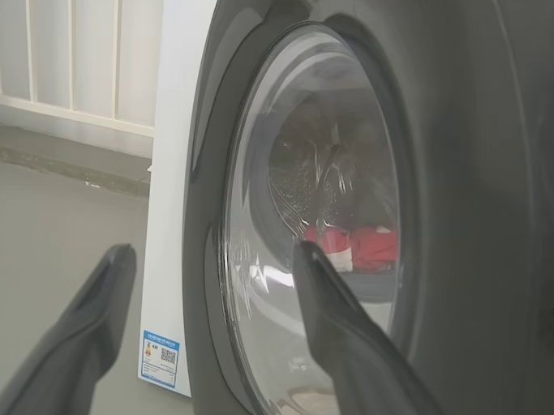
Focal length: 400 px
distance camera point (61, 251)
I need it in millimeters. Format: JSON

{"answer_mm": 1014}

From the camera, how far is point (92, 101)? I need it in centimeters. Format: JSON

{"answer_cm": 149}

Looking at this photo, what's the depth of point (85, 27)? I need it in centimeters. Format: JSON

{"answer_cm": 139}

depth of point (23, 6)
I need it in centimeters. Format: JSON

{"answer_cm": 137}

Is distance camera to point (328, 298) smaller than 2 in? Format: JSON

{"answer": false}

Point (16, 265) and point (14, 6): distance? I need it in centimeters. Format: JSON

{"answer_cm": 109}

